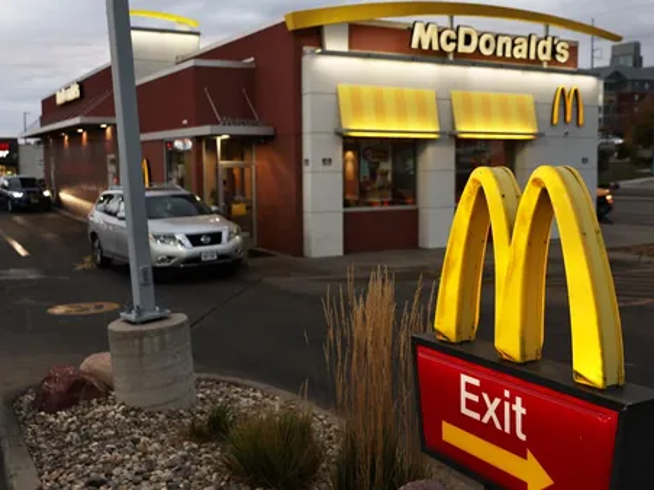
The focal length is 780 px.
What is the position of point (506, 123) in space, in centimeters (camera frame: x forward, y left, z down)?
(2012, -466, -314)

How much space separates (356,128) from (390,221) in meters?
2.68

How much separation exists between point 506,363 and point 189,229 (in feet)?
38.8

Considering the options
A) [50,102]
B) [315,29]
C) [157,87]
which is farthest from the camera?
[50,102]

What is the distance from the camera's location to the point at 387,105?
719 inches

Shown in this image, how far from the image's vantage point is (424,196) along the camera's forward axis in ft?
63.9

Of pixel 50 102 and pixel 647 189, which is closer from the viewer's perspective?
pixel 50 102

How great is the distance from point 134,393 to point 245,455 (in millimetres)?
1790

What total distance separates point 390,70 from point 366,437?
49.4ft

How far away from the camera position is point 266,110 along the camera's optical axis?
19094mm

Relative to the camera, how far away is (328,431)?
5790 mm

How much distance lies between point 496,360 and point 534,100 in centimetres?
1832

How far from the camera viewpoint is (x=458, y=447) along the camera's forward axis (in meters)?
3.91

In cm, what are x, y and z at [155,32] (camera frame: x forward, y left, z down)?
(2703, 584, -726)

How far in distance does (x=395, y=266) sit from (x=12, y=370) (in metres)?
9.68

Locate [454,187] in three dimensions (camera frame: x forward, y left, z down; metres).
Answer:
(19.83, -3.25, -1.46)

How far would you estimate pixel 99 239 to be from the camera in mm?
16936

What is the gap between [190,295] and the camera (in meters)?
13.3

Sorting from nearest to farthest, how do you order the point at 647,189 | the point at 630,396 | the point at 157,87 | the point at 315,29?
the point at 630,396
the point at 315,29
the point at 157,87
the point at 647,189

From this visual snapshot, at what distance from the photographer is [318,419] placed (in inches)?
240

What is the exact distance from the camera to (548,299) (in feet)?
40.5

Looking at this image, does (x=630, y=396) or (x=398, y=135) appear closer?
(x=630, y=396)

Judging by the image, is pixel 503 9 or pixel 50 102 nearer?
pixel 503 9
